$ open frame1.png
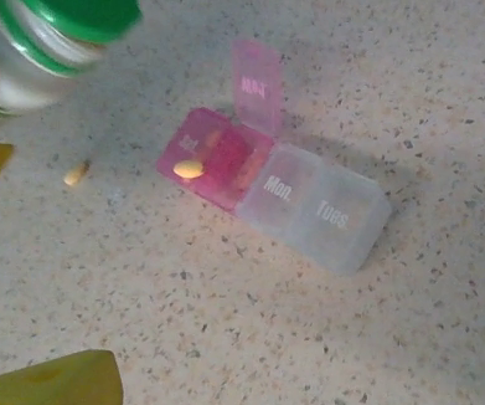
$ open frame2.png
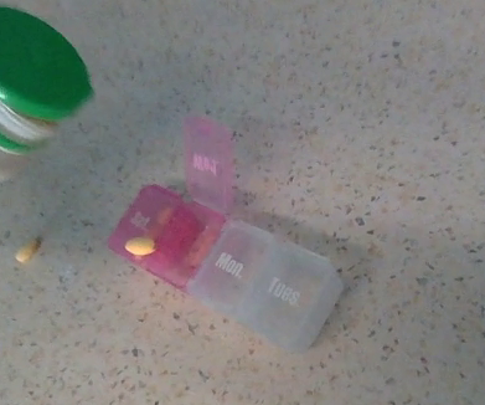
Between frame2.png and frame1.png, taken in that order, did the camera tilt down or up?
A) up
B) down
B

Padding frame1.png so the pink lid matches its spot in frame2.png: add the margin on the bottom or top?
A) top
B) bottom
A

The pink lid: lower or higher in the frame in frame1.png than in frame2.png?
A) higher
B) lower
A

